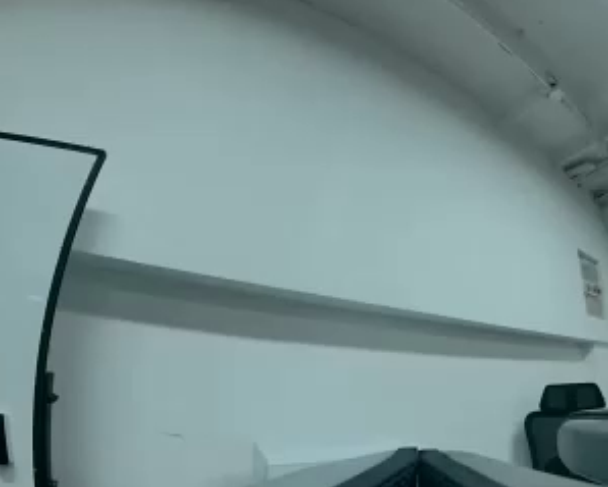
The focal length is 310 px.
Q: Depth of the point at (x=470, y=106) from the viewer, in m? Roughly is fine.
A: I'd say 1.88 meters.
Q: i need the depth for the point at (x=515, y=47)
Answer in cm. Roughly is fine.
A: About 146 centimeters.
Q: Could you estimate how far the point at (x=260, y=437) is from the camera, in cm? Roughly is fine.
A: The point at (x=260, y=437) sits about 96 centimeters away.
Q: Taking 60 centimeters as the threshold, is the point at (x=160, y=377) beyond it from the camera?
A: Yes
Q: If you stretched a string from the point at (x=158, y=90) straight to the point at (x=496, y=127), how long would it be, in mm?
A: Looks like 2079 millimeters.
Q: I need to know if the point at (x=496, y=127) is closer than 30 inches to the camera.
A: No
